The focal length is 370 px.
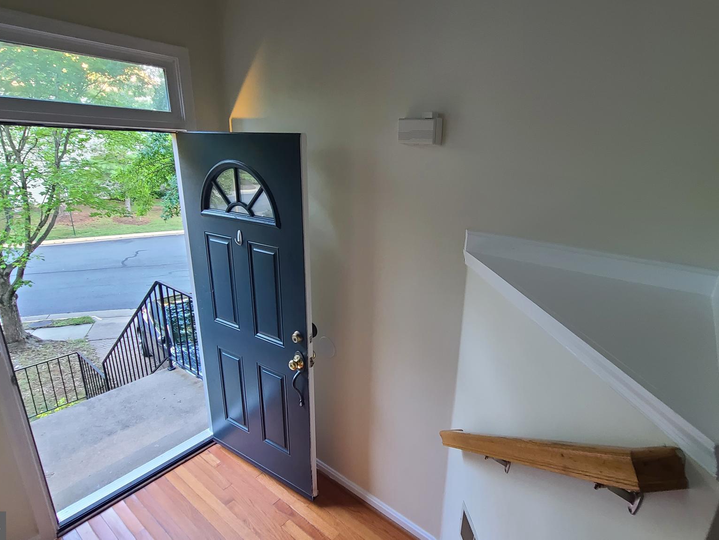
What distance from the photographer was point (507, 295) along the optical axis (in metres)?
1.08

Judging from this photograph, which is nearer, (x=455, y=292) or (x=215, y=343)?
(x=455, y=292)

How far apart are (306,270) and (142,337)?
332 centimetres

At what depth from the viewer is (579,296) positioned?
3.15 feet

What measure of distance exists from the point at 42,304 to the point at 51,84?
4342 millimetres

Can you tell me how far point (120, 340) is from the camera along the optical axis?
4.31 metres

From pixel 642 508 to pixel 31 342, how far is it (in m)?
5.54

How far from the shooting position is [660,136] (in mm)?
962

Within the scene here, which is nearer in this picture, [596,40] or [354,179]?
[596,40]

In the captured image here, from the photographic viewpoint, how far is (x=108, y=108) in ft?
6.06

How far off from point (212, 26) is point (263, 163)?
3.09ft

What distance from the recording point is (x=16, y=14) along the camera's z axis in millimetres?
1553

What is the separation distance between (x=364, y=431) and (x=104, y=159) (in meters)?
3.45

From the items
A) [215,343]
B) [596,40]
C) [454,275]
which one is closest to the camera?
[596,40]

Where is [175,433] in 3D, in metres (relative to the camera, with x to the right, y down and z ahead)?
(-1.36, 1.23, 2.94)

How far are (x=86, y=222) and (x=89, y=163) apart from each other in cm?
109

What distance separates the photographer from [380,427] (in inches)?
78.3

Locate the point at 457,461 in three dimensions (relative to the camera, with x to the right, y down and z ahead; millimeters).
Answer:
(430, 820, 1534)

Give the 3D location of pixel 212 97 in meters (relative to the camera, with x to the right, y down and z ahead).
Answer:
(-0.81, -0.97, 2.18)

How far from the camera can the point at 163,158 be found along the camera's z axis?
3.66m

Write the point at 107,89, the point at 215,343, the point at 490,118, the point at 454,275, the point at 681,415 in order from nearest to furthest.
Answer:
1. the point at 681,415
2. the point at 490,118
3. the point at 454,275
4. the point at 107,89
5. the point at 215,343

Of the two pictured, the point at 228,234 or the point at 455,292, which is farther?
the point at 228,234

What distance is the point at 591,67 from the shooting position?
104 centimetres
